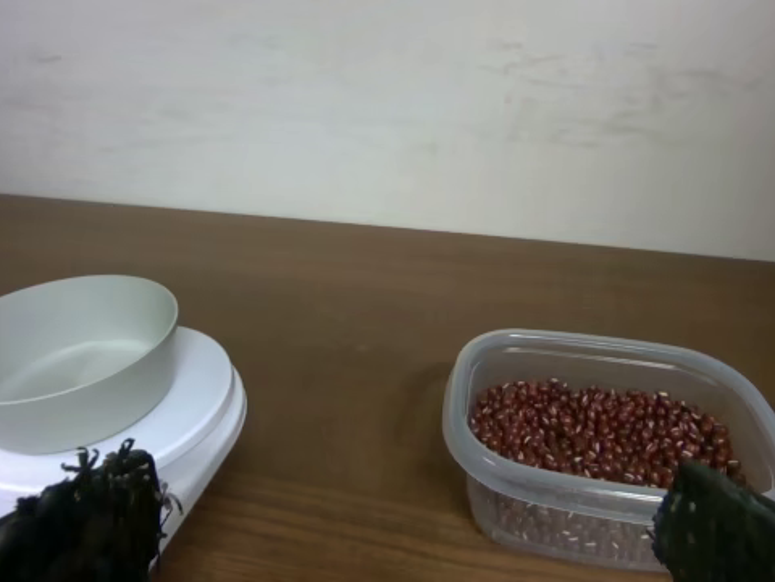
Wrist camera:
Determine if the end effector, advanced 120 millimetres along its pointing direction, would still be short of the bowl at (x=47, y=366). Yes.
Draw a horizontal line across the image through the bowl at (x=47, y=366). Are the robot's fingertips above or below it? Below.
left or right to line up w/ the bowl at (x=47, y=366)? Left.
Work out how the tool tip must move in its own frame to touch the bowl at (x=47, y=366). 230 millimetres left, then 104 millimetres down, then 198 millimetres forward.
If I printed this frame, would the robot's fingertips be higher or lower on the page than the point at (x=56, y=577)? Higher.
